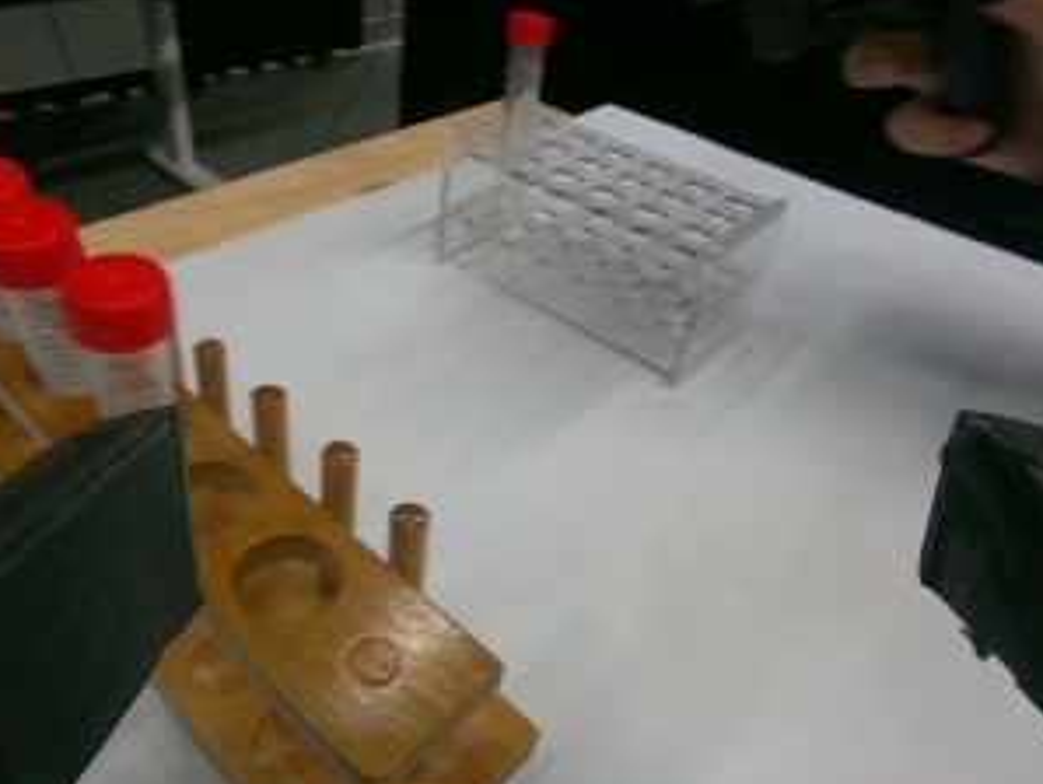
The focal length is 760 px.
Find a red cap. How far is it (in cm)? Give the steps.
Position in the image: (117, 295)
Edges: (64, 313), (171, 292)
Size in the image = √((171 − 64)² + (313 − 292)²) = 109 px
True size ≈ 2.1 cm
Distance from the camera = focal length × true size ÷ size in the image = 760 × 2.1 ÷ 109 = 14.6 cm
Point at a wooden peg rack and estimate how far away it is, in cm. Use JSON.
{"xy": [323, 680], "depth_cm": 14.1}
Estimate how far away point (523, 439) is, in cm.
32.6
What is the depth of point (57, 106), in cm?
194.7
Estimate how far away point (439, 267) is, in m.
0.424
